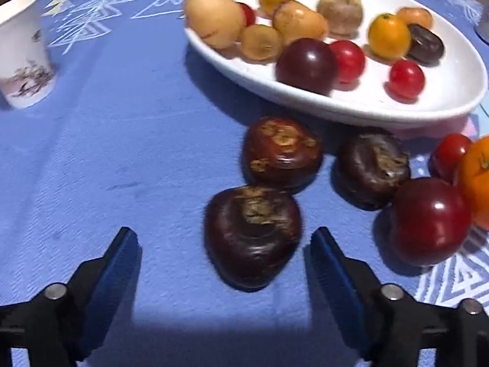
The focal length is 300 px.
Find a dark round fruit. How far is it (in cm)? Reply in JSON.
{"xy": [253, 226], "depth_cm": 11.3}
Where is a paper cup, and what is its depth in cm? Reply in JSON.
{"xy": [7, 42], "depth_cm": 16.8}
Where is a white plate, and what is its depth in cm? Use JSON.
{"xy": [455, 87], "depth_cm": 17.8}
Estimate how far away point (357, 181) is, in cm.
13.1
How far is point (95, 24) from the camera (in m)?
0.32
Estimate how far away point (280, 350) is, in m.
0.10
